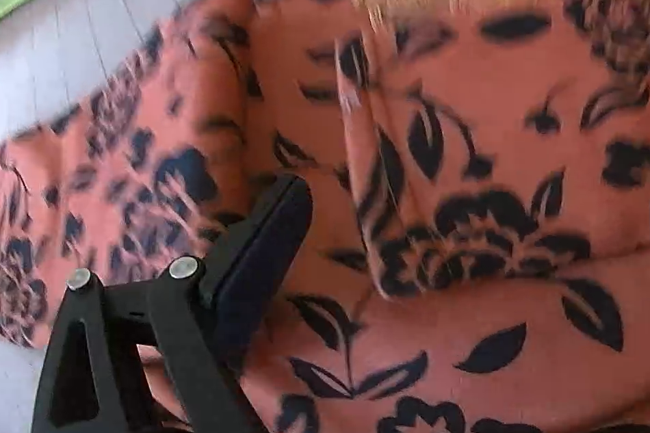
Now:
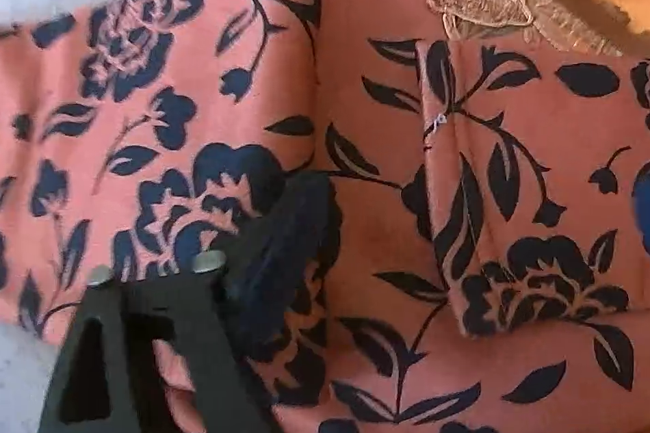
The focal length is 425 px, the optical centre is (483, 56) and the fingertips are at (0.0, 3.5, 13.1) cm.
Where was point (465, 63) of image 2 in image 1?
[378, 45]
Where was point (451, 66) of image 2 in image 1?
[363, 51]
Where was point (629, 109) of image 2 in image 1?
[567, 45]
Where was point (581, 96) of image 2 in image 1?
[507, 45]
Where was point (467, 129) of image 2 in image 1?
[384, 105]
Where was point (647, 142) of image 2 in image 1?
[594, 73]
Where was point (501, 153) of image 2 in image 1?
[422, 120]
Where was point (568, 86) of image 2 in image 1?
[491, 39]
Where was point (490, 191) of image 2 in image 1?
[412, 158]
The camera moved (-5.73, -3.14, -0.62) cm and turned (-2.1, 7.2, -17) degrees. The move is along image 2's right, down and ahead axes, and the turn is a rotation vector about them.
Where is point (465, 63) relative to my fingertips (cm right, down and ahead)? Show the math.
Match in image 1: (378, 45)
Lens distortion: small
Corrected for the turn = (378, 45) rotated by (2.1, -7.2, 17) degrees = (330, -11)
Disparity in x = 330 - 465 = -135 px
Pixels from centre = 330 - 483 = -153 px
Depth = (focal length · move right - pixels from centre · move ahead) / disparity = (425 · (-5.73) - (-153) · (-0.62)) / (-135) = (-2435.25 - 94.86) / (-135) = -2530.11 / (-135) = 18.7 cm
Right of the camera = (x - centre x) · depth / focal length = (465 - 483) · 18.7 / 425 = -0.8 cm
Down from the camera = (y - centre y) · depth / focal length = (63 - 56) · 18.7 / 425 = 0.3 cm
Offset = (right, down, depth) - fingertips = (-0.8, 0.3, 18.7) - (0.0, 3.5, 13.1) = (-0.8, -3.2, 5.6) cm
Between the fingers? no
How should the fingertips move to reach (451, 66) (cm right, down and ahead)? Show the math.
Match in image 1: (363, 51)
Lens distortion: small
Corrected for the turn = (363, 51) rotated by (2.1, -7.2, 17) degrees = (313, -10)
Disparity in x = 313 - 451 = -138 px
Pixels from centre = 313 - 483 = -170 px
Depth = (focal length · move right - pixels from centre · move ahead) / disparity = (425 · (-5.73) - (-170) · (-0.62)) / (-138) = (-2435.25 - 105.4) / (-138) = -2540.65 / (-138) = 18.4 cm
Right of the camera = (x - centre x) · depth / focal length = (451 - 483) · 18.4 / 425 = -1.4 cm
Down from the camera = (y - centre y) · depth / focal length = (66 - 56) · 18.4 / 425 = 0.4 cm
Offset = (right, down, depth) - fingertips = (-1.4, 0.4, 18.4) - (0.0, 3.5, 13.1) = (-1.4, -3.1, 5.3) cm
Between the fingers? no
